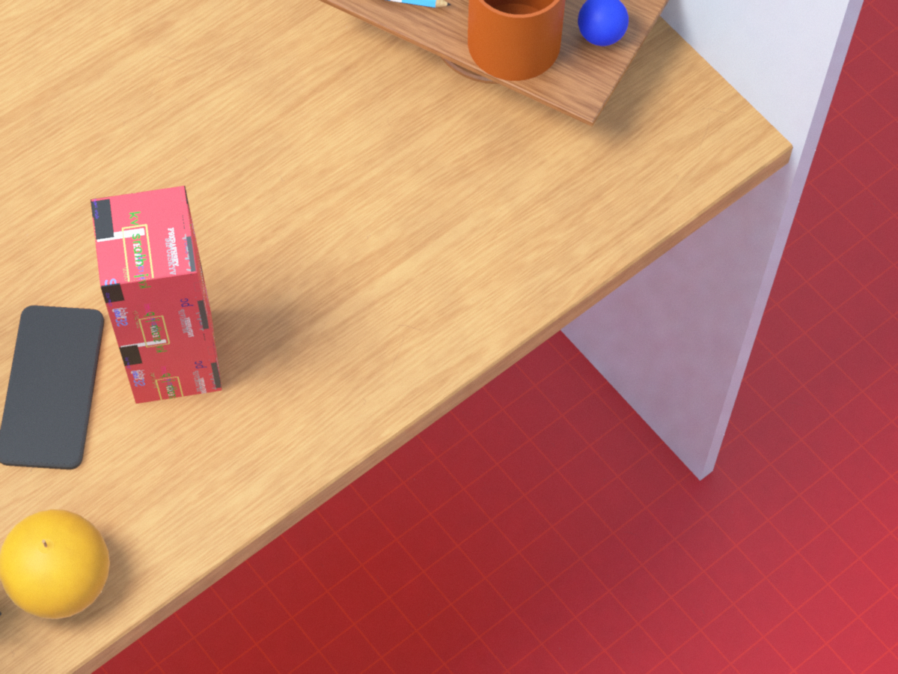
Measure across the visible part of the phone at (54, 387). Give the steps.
Actual size ≈ 6.9 cm
Endpoints: (9, 380), (92, 393)
Apparent size = √((92 - 9)² + (393 - 380)²) = 84 px
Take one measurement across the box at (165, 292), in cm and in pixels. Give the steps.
Actual size ≈ 7.3 cm
Endpoints: (105, 302), (205, 287)
Apparent size = √((205 - 105)² + (302 - 287)²) = 101 px
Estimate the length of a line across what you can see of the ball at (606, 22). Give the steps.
Actual size ≈ 4.2 cm
Endpoints: (578, 22), (628, 22)
Apparent size = 628 - 578 = 50 px
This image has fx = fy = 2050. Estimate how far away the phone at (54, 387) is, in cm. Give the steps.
Distance from the camera = focal length × actual size / apparent size = 2050 × 6.9 / 84 = 168.4 cm
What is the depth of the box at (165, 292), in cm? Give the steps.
Distance from the camera = focal length × actual size / apparent size = 2050 × 7.3 / 101 = 148.2 cm
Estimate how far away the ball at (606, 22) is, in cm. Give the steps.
Distance from the camera = focal length × actual size / apparent size = 2050 × 4.2 / 50 = 172.2 cm
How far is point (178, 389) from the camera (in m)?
1.65
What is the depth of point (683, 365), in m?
2.27
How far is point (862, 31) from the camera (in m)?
2.72
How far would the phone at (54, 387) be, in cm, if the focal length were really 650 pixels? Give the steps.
Distance from the camera = focal length × actual size / apparent size = 650 × 6.9 / 84 = 53.4 cm
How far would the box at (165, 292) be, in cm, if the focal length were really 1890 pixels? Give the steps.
Distance from the camera = focal length × actual size / apparent size = 1890 × 7.3 / 101 = 136.6 cm
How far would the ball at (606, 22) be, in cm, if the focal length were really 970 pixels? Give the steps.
Distance from the camera = focal length × actual size / apparent size = 970 × 4.2 / 50 = 81.5 cm
